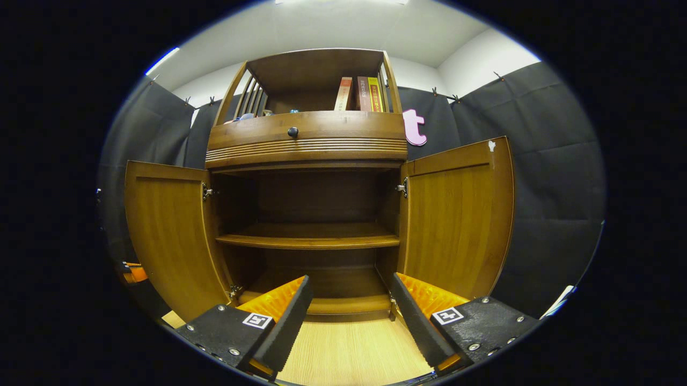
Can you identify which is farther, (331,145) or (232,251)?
(232,251)

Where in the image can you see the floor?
[348,354]

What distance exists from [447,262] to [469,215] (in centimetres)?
11.3

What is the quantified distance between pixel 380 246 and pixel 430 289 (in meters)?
0.38

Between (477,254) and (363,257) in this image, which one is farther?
(363,257)

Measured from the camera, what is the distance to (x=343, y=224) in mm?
742

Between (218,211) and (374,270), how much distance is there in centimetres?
80.4

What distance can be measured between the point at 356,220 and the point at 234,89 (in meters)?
0.87

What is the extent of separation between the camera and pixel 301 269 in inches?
33.01

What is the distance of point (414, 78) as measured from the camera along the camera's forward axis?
1.41m

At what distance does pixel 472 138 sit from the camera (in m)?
0.93

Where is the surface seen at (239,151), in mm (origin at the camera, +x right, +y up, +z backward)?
(-292, 143, -390)

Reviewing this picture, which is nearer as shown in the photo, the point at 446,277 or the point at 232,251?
the point at 446,277

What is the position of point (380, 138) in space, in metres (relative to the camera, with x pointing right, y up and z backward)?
(0.091, 0.174, -0.413)

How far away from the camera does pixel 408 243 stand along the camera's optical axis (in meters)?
0.42

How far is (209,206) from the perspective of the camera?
0.41 m

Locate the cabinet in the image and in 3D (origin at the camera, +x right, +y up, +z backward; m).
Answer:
(306, 139), at (-0.099, 0.168, -0.405)

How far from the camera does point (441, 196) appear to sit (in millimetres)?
283

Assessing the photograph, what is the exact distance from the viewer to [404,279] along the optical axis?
0.13 m
